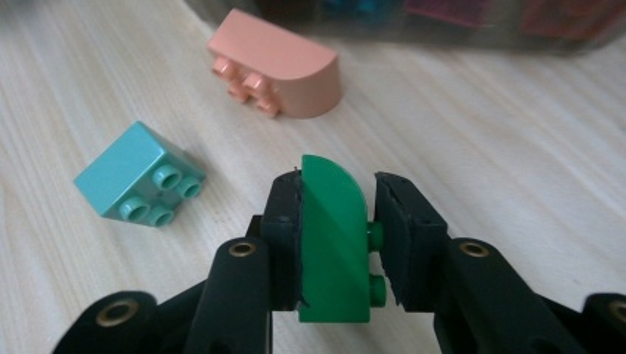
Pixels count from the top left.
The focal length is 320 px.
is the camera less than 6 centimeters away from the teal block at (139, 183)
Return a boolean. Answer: False
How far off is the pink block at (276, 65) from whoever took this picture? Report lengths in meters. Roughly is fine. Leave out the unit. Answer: 0.12
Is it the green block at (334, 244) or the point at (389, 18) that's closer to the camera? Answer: green block at (334, 244)
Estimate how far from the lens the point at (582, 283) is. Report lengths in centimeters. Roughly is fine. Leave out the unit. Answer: 11
